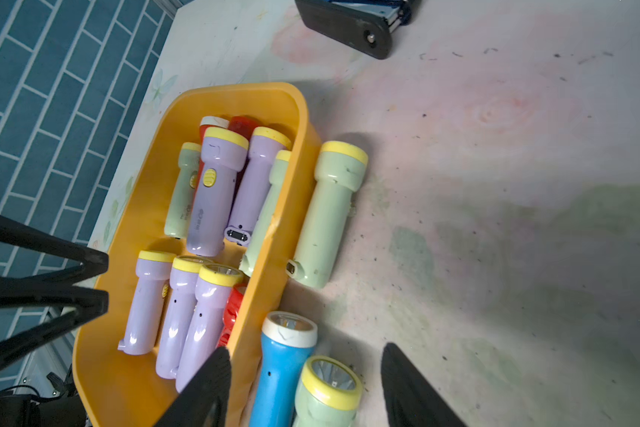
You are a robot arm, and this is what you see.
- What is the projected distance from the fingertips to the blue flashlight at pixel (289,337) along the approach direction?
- It's 7.2 cm.
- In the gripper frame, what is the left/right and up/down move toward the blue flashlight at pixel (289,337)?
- Move the gripper 0.8 cm left and 8.2 cm down.
